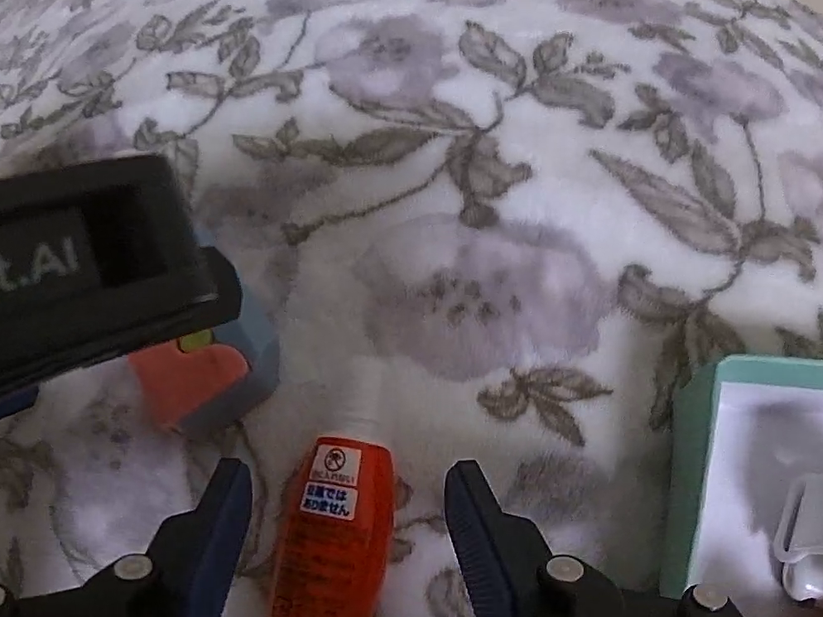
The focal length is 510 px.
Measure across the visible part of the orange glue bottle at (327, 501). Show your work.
Actual size ≈ 2.6 cm
Endpoints: (291, 493), (393, 517)
Size in the image = √((393 - 291)² + (517 - 493)²) = 105 px
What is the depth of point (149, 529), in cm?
13.9
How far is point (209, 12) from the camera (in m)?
0.257
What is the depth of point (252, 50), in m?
0.224
